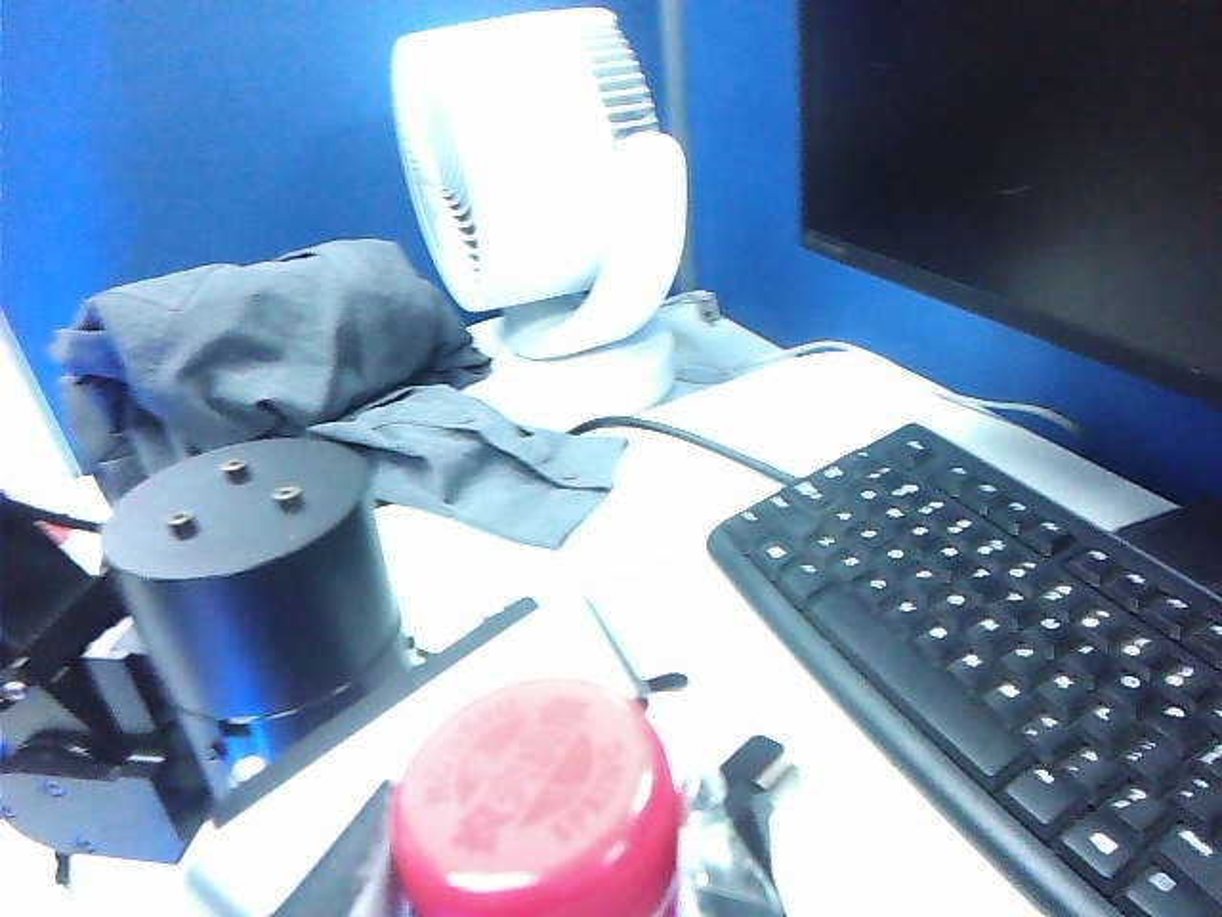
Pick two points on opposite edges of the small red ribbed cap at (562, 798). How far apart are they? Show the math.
True size ≈ 2.8 cm
Edge pixels: (396, 798), (678, 798)
Size in pixels = 678 - 396 = 282 px
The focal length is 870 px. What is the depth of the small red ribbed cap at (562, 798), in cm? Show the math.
Depth = focal length * true size / size in pixels = 870 * 2.8 / 282 = 8.6 cm
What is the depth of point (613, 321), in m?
0.636
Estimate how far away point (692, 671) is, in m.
0.406
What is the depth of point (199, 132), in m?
0.644
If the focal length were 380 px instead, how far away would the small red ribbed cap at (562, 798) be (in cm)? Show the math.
Depth = focal length * true size / size in pixels = 380 * 2.8 / 282 = 3.8 cm
